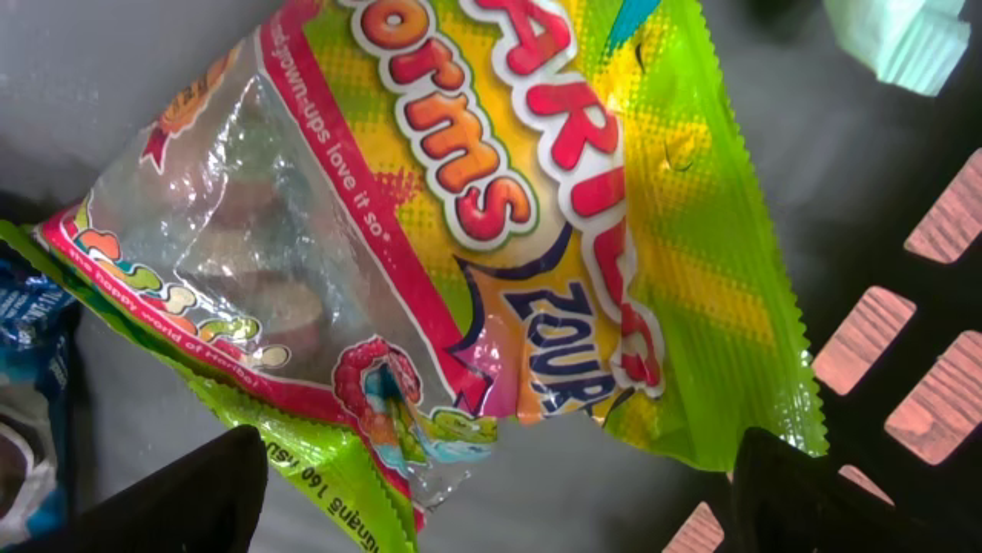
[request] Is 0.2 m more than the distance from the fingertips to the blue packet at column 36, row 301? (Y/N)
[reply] Y
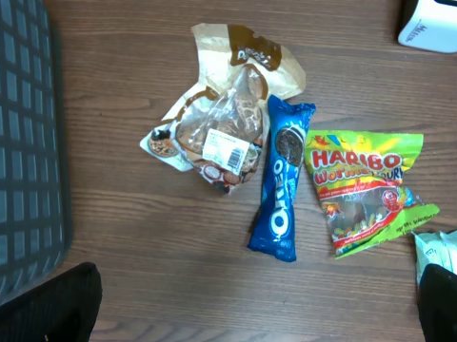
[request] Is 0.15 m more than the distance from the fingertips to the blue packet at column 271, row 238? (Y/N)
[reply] N
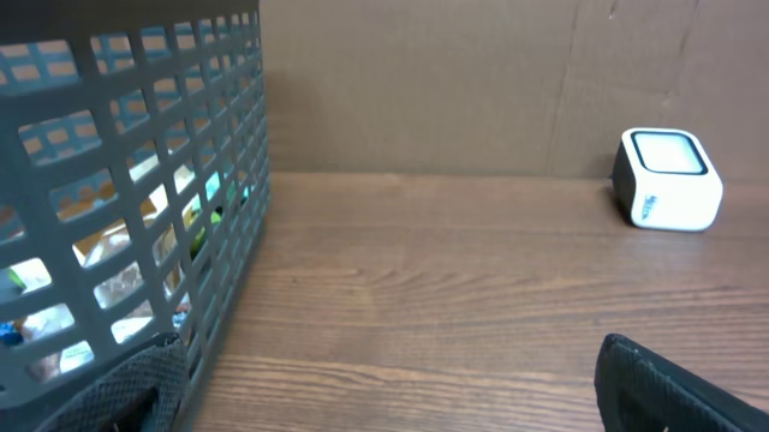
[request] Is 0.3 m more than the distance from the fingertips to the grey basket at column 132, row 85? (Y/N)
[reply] Y
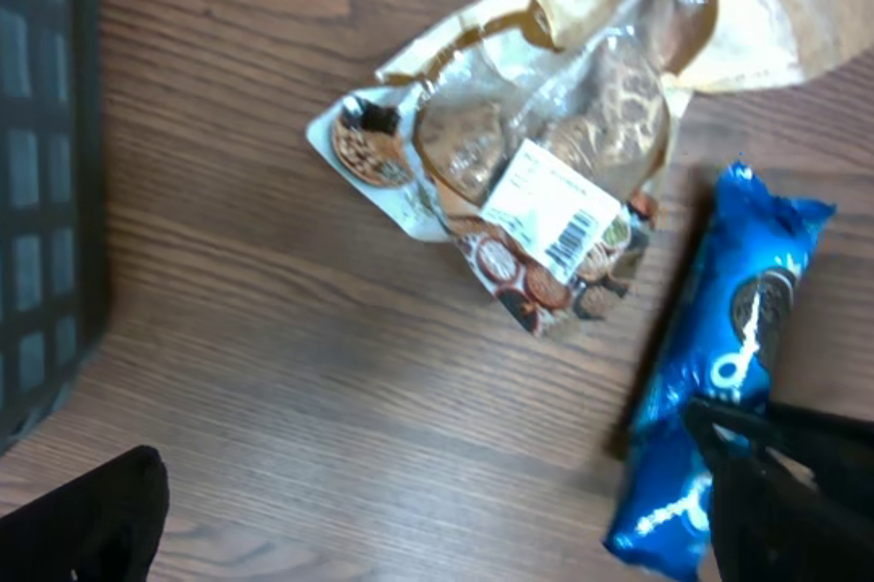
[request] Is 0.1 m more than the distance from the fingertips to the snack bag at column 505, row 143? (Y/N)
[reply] N
